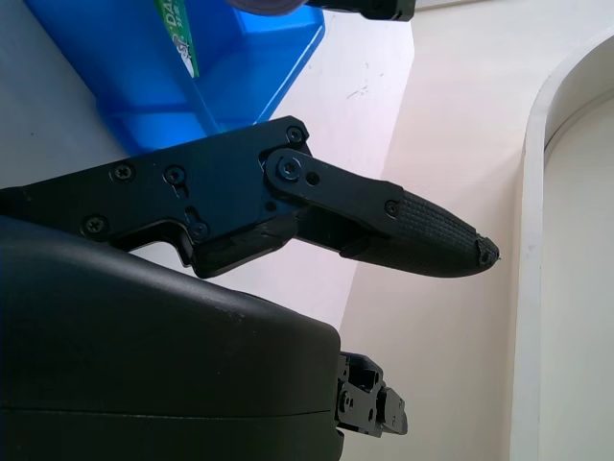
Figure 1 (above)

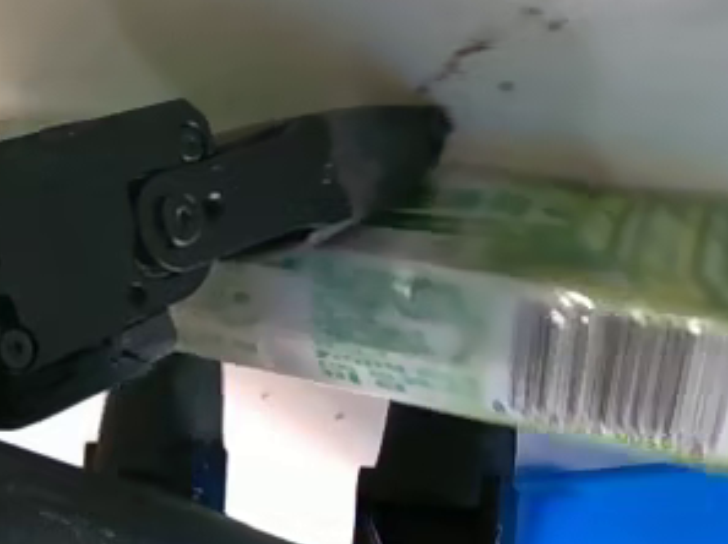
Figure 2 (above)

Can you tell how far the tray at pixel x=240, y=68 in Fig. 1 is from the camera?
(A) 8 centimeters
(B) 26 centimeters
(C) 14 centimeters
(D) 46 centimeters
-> B
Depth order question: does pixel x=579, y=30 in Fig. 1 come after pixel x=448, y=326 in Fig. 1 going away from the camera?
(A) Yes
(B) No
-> A
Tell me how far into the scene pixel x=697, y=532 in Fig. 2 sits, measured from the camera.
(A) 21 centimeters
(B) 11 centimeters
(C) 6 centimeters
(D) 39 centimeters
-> A
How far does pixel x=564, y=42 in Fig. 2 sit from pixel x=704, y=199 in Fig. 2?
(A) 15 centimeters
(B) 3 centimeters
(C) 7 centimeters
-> B
